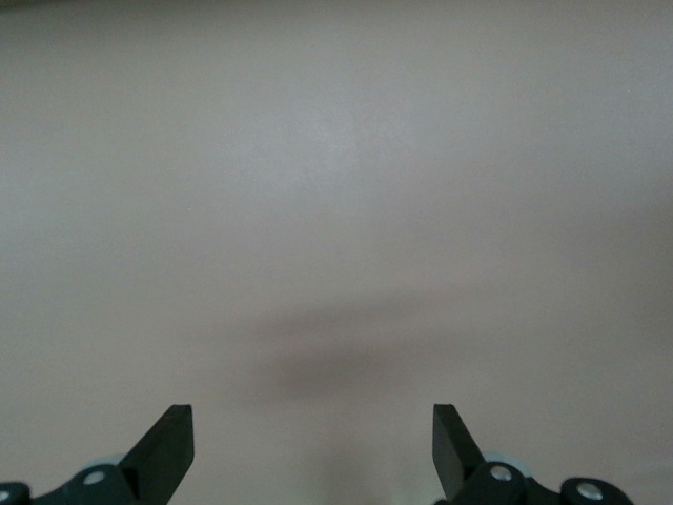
So how far away from us is point [134, 384] in this picture?
A. 66.7 centimeters
B. 103.4 centimeters
C. 27.7 centimeters
D. 43.0 centimeters
A. 66.7 centimeters
So how far away from us is point [546, 280] in this picture?
A. 6.8 centimeters
B. 14.4 centimeters
C. 63.8 centimeters
D. 30.3 centimeters
C. 63.8 centimeters
So how far away from us is point [599, 323] in this picture?
A. 35.7 centimeters
B. 64.6 centimeters
B. 64.6 centimeters
So how far away from us is point [141, 76] in this picture?
A. 42.7 centimeters
B. 120.8 centimeters
C. 85.4 centimeters
D. 60.4 centimeters
D. 60.4 centimeters
So how far away from us is point [330, 204] in this picture?
A. 36.1 centimeters
B. 62.6 centimeters
C. 20.8 centimeters
D. 108.8 centimeters
B. 62.6 centimeters
So how far away from us is point [563, 447] in this picture?
A. 116.6 centimeters
B. 67.3 centimeters
B. 67.3 centimeters
Checking: how far is point [646, 214] from my camera right now?
A. 33.9 centimeters
B. 18.4 centimeters
C. 114.7 centimeters
D. 62.3 centimeters
D. 62.3 centimeters
